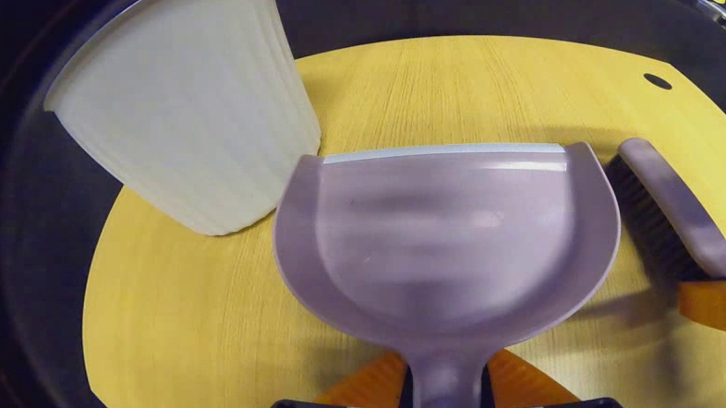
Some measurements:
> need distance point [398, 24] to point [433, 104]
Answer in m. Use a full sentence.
Point [398, 24] and point [433, 104] are 0.213 metres apart.
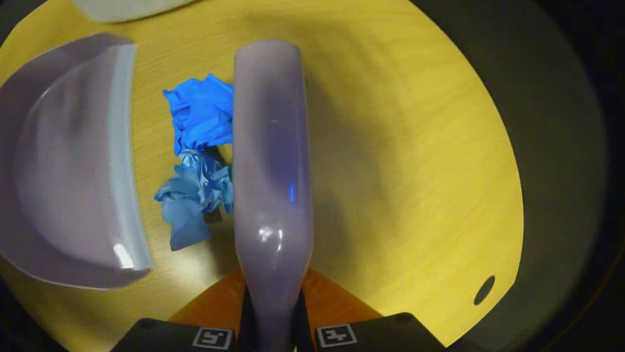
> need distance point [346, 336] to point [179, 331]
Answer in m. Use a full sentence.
Point [346, 336] and point [179, 331] are 0.062 metres apart.
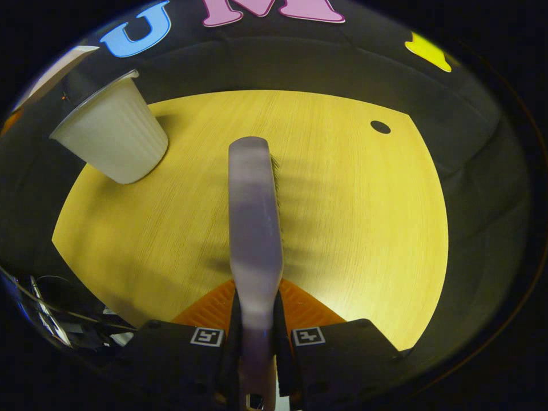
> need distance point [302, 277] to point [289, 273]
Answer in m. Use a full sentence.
Point [302, 277] and point [289, 273] are 0.020 metres apart.
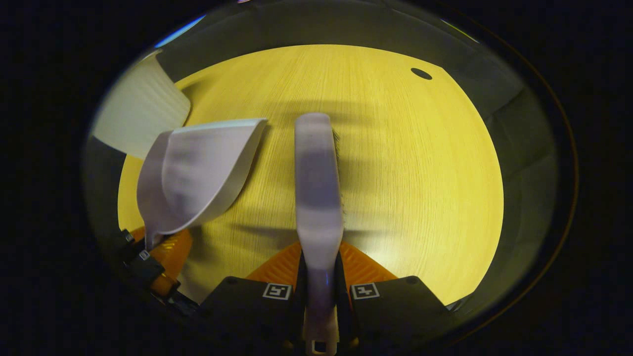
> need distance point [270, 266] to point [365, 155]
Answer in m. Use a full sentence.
Point [270, 266] and point [365, 155] are 0.155 metres apart.
